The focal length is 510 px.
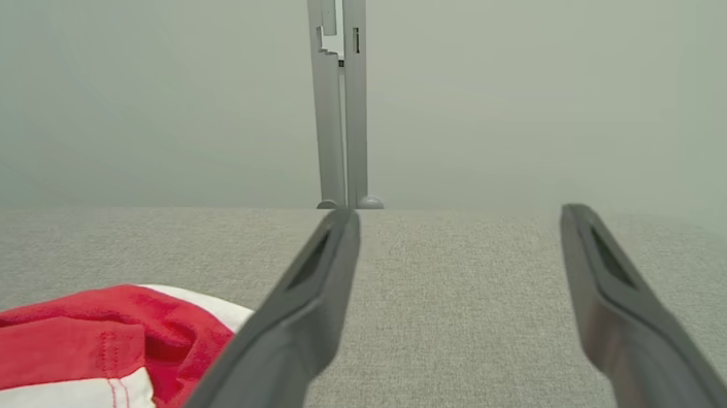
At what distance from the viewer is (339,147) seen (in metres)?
0.799

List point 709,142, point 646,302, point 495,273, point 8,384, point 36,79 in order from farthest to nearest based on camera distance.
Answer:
point 36,79
point 709,142
point 495,273
point 8,384
point 646,302

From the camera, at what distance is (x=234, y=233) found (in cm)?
46.7

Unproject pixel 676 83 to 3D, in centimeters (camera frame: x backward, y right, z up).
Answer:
(-68.6, 46.2, 17.7)

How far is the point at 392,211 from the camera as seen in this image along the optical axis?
1.675ft

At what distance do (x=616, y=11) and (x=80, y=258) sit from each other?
27.05 inches

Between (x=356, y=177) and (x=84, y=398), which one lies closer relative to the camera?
(x=84, y=398)

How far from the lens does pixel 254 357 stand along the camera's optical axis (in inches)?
3.09

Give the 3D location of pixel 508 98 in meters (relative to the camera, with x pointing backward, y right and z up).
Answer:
(-0.732, 0.217, 0.157)

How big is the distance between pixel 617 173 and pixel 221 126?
616 millimetres

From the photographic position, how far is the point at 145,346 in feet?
1.004

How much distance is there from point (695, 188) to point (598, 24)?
31.9cm

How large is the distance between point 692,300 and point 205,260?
0.378 metres

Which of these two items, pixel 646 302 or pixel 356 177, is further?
pixel 356 177

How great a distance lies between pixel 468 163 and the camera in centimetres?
78.6

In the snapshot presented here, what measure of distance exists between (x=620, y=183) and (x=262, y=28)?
59.2 cm

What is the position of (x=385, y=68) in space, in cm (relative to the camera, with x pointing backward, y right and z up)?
(-73.9, 3.2, 19.8)

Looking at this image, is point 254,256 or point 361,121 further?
point 361,121

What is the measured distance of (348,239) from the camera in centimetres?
10.4

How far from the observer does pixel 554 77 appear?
0.710 metres

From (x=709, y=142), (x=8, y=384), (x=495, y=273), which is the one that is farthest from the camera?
(x=709, y=142)

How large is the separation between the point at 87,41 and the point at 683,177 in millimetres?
914

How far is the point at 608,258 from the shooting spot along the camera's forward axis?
8.7 cm
